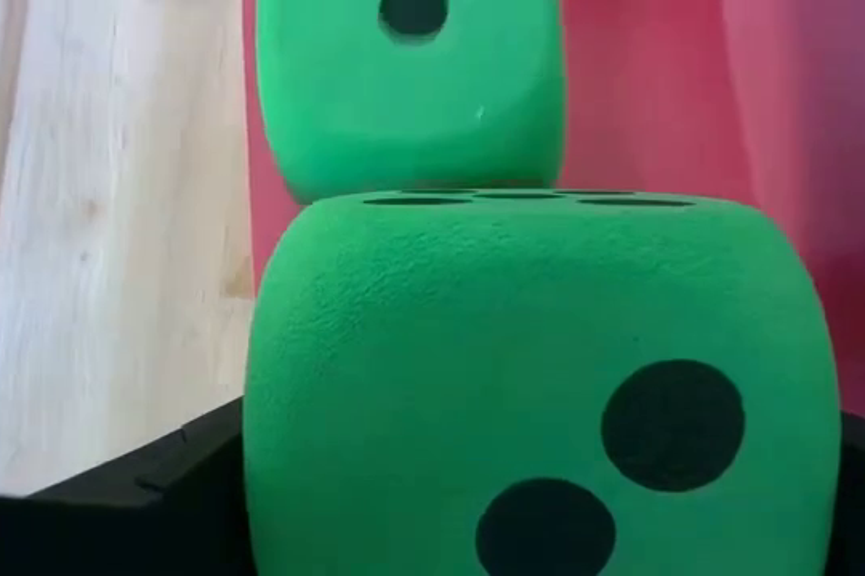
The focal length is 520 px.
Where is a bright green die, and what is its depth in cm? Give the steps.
Location: (539, 384)
Edges: (249, 383), (833, 383)
Apparent size = 833 - 249 = 584 px
Physical size ≈ 7.2 cm
Depth = focal length × physical size / apparent size = 520 × 7.2 / 584 = 6.4 cm
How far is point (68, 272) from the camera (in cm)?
19.5
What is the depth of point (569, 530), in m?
0.06
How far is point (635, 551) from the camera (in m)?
0.06
